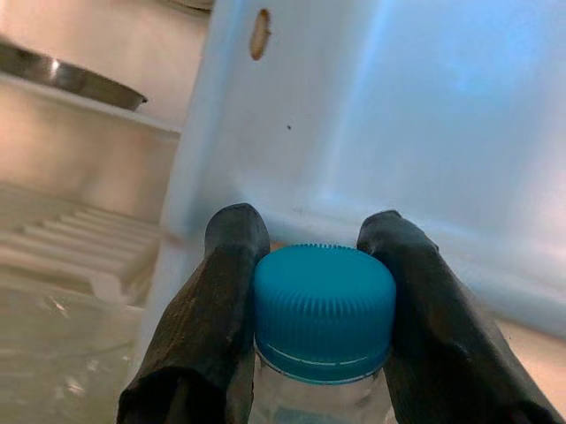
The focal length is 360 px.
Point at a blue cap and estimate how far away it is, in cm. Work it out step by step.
Pixel: (325, 298)
Endpoints: (256, 314), (393, 314)
Apparent size = 393 - 256 = 137 px
Actual size: about 2.7 cm
Distance = focal length * actual size / apparent size = 360 * 2.7 / 137 = 7.1 cm
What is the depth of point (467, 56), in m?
0.142
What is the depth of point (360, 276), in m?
0.071
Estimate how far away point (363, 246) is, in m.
0.092
